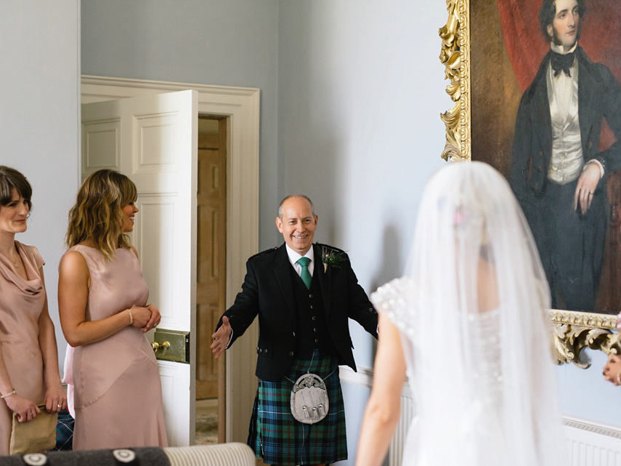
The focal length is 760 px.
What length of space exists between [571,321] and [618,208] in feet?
1.49

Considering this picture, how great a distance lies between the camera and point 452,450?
5.76 ft

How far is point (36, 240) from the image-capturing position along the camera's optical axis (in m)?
3.78

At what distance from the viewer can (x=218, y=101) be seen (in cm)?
494

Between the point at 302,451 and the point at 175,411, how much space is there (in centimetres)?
72

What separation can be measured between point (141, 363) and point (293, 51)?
2.64m

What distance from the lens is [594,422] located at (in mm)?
2776

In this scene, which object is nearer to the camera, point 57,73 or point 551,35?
point 551,35

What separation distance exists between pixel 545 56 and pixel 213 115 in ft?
8.43

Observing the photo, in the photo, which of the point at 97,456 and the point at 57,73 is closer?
the point at 97,456

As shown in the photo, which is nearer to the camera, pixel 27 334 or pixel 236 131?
pixel 27 334

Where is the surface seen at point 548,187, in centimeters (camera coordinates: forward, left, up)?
(290, -90, 17)

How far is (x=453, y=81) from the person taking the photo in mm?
3364

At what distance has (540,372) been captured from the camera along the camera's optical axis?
1816 millimetres

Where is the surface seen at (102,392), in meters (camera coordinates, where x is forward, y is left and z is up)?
(2.92, 0.80, -0.61)

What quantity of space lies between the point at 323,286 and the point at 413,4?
1.46 metres

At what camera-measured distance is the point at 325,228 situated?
4.57m

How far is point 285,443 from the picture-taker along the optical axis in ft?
12.0

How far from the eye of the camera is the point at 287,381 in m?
3.65

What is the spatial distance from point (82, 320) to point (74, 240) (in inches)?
12.1

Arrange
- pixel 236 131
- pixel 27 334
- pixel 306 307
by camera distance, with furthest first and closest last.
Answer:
1. pixel 236 131
2. pixel 306 307
3. pixel 27 334

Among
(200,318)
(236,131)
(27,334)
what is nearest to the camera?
(27,334)

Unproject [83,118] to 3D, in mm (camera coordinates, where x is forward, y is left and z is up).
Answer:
(4460, 1330, 667)
